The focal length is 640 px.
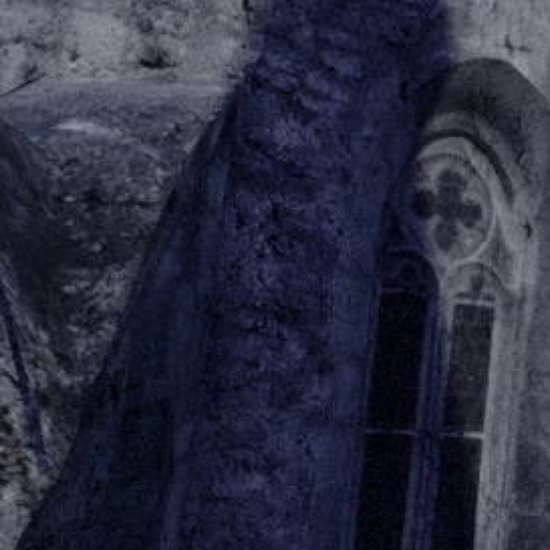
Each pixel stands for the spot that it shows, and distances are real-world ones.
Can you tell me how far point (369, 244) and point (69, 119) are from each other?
1.28 meters

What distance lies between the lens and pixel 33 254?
125 cm

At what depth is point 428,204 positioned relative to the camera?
2900 millimetres

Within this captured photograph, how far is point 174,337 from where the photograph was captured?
5.89 ft

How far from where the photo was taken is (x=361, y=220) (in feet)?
8.46

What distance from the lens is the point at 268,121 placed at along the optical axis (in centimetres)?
236

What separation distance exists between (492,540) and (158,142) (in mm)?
2342

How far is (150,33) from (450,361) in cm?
178

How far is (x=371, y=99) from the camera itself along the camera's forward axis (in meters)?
2.50

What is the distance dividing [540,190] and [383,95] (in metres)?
0.98

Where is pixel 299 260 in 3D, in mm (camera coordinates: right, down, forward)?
(102, -45, 2368)

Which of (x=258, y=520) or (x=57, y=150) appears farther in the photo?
(x=258, y=520)

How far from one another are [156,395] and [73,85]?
3.38 feet

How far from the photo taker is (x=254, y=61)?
2360mm

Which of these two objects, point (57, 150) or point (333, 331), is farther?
point (333, 331)

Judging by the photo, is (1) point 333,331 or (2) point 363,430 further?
(2) point 363,430

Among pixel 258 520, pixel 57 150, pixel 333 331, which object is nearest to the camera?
pixel 57 150

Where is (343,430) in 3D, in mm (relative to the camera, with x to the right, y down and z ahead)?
(282, 625, 2538)

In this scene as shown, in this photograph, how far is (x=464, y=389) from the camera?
2.88 m

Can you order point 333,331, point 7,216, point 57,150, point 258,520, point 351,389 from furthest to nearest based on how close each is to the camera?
point 351,389 → point 333,331 → point 258,520 → point 57,150 → point 7,216

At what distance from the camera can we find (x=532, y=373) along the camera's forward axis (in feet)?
9.47

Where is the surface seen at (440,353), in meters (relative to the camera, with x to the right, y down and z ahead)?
(0.76, 0.36, 2.86)

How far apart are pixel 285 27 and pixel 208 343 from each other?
1154mm
